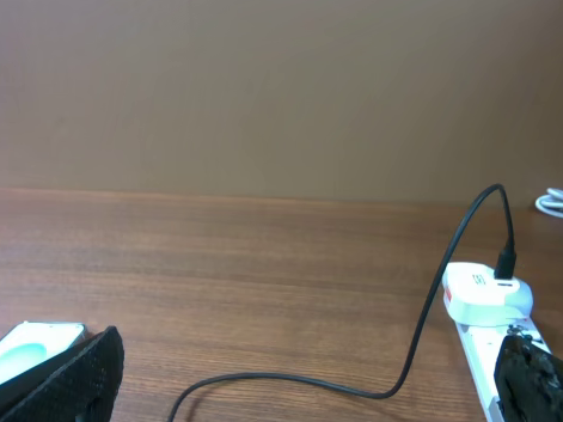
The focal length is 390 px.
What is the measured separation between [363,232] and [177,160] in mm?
324

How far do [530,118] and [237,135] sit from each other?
43.7 centimetres

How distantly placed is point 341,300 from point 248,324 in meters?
0.100

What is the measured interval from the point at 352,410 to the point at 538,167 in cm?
49.2

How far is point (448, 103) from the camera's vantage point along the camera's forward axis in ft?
1.783

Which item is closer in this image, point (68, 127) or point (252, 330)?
point (252, 330)

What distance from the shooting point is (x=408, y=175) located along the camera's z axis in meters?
0.599

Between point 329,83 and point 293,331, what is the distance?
0.359 m

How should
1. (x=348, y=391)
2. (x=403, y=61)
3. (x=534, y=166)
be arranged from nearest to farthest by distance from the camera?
(x=348, y=391) → (x=403, y=61) → (x=534, y=166)

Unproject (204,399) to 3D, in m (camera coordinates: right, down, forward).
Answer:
(-0.058, 0.145, 0.301)

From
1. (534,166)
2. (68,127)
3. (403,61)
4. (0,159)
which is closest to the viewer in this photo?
(403,61)

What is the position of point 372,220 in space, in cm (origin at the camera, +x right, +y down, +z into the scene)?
(13.4, 1.4, 56.3)

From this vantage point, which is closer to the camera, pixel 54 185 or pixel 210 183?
pixel 210 183

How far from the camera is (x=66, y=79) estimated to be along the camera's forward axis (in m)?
0.611

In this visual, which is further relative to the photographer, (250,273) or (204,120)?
(204,120)

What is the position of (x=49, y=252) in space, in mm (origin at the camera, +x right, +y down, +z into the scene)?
(-292, 53, 510)

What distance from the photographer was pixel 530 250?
478 millimetres

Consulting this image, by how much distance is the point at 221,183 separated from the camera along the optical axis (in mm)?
651

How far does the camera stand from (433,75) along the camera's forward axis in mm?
530

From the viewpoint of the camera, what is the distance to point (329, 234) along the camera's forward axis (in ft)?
1.738

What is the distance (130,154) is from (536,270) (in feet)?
2.001

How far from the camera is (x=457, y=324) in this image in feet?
1.138

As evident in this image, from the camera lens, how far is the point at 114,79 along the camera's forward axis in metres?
0.600
